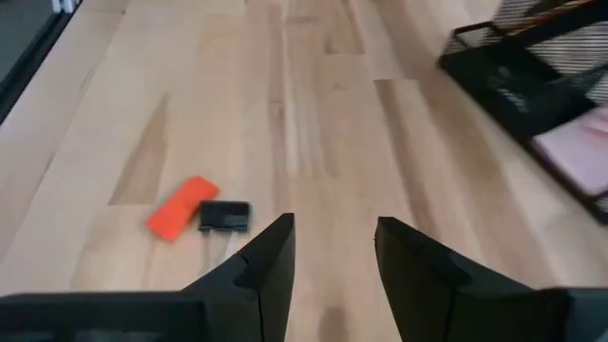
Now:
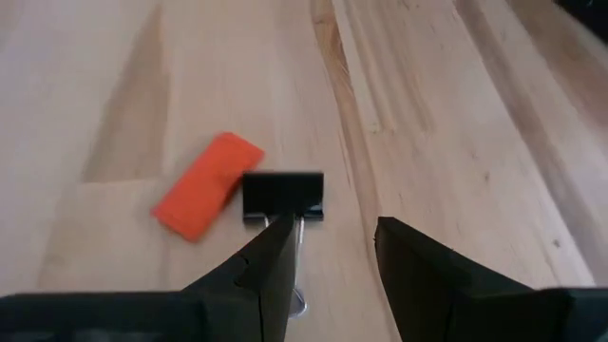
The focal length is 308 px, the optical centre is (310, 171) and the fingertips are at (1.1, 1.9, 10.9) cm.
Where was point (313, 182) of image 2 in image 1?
[242, 208]
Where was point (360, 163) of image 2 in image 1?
[281, 198]
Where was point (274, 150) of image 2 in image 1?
[226, 188]
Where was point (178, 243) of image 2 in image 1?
[160, 244]
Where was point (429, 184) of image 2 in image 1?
[327, 213]
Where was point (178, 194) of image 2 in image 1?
[163, 213]
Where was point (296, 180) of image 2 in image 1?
[232, 206]
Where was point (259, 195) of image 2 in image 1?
[210, 215]
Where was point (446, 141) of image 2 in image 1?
[345, 184]
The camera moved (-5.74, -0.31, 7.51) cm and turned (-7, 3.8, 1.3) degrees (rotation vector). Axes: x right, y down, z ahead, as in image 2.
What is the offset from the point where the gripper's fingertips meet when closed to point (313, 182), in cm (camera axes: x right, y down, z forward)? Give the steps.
In image 1: (242, 208)
Lens distortion: small
Corrected for the turn = (242, 208) rotated by (7, -3.8, -1.3) degrees = (221, 172)
Shift in x = 221 - 313 = -92 px
Pixels from centre = 221 - 310 = -89 px
Depth = (focal length · move right - pixels from centre · move ahead) / shift = (308 · (-5.74) - (-89) · 7.51) / (-92) = (-1767.92 - (-668.39)) / (-92) = -1099.53 / (-92) = 12.0 cm
Right of the camera = (x - centre x) · depth / focal length = (313 - 310) · 12.0 / 308 = 0.1 cm
Down from the camera = (y - centre y) · depth / focal length = (182 - 171) · 12.0 / 308 = 0.4 cm
Offset = (right, down, depth) - fingertips = (0.1, 0.4, 12.0) - (1.1, 1.9, 10.9) = (-1.0, -1.5, 1.1) cm
Between the fingers? no
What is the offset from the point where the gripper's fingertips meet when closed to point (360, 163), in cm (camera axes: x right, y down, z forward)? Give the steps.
In image 1: (281, 198)
Lens distortion: small
Corrected for the turn = (281, 198) rotated by (7, -3.8, -1.3) degrees = (261, 161)
Shift in x = 261 - 360 = -99 px
Pixels from centre = 261 - 310 = -49 px
Depth = (focal length · move right - pixels from centre · move ahead) / shift = (308 · (-5.74) - (-49) · 7.51) / (-99) = (-1767.92 - (-367.99)) / (-99) = -1399.93 / (-99) = 14.1 cm
Right of the camera = (x - centre x) · depth / focal length = (360 - 310) · 14.1 / 308 = 2.3 cm
Down from the camera = (y - centre y) · depth / focal length = (163 - 171) · 14.1 / 308 = -0.4 cm
Offset = (right, down, depth) - fingertips = (2.3, -0.4, 14.1) - (1.1, 1.9, 10.9) = (1.2, -2.3, 3.2) cm
Between the fingers? no
